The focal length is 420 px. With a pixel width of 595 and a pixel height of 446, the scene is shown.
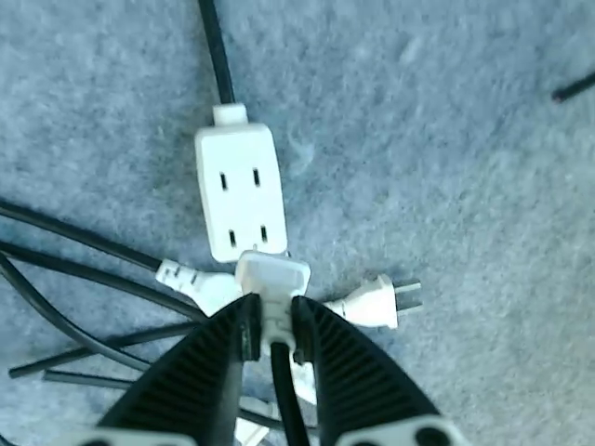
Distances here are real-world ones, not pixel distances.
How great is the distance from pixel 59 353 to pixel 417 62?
19.2 cm

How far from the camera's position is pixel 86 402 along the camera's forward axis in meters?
0.186

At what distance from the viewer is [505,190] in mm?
211

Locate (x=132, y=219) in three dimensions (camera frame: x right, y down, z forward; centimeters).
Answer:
(-6.8, -0.2, 16.4)

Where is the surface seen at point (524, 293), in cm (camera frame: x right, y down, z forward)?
(12.3, 3.9, 23.9)

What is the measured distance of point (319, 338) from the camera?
0.105 meters

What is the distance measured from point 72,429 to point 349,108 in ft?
0.613

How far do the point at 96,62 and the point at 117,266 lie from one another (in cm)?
7.6

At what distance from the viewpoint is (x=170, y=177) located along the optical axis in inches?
6.40

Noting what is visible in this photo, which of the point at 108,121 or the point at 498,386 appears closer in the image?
the point at 108,121

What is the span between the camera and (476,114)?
19.2 centimetres

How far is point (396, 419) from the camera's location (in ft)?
0.261

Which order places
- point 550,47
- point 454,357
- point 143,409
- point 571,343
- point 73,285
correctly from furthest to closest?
point 571,343, point 454,357, point 550,47, point 73,285, point 143,409

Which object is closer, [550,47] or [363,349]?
[363,349]

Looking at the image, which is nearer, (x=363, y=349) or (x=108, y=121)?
(x=363, y=349)

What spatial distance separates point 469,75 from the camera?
0.185m

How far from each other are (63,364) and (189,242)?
75mm

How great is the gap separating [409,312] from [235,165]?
0.408ft

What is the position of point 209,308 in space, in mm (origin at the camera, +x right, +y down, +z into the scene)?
(-41, 35, 175)

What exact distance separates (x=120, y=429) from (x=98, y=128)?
0.111m

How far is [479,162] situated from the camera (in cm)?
20.1

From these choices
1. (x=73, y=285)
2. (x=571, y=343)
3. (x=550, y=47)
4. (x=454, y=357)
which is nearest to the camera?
(x=73, y=285)

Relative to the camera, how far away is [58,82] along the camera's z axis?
0.461ft
